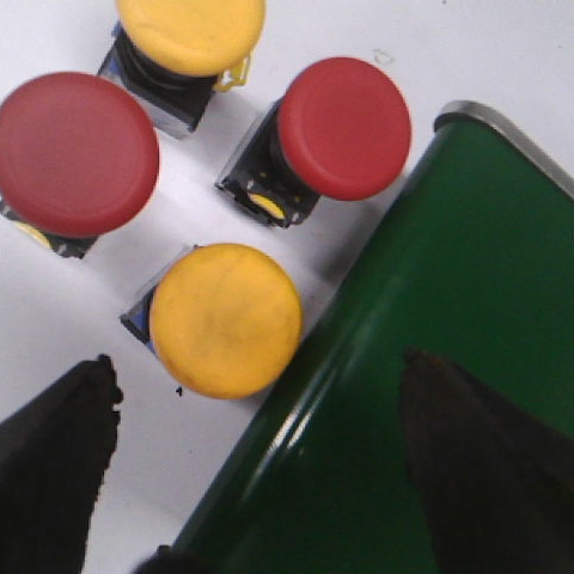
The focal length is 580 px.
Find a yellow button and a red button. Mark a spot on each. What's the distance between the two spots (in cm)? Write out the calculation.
Yellow button: at (226, 310), depth ≈ 14.3 cm
Red button: at (72, 150), depth ≈ 13.5 cm
Gap in the image plane ≈ 5.1 cm
Depth gap = 14.3 - 13.5 = 0.8 cm
Distance = sqrt(gap in the image plane^2 + depth gap^2) = sqrt(5.1^2 + 0.8^2) = 5.2 cm
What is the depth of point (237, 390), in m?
0.14
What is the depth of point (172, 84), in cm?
17.4
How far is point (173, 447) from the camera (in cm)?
21.2
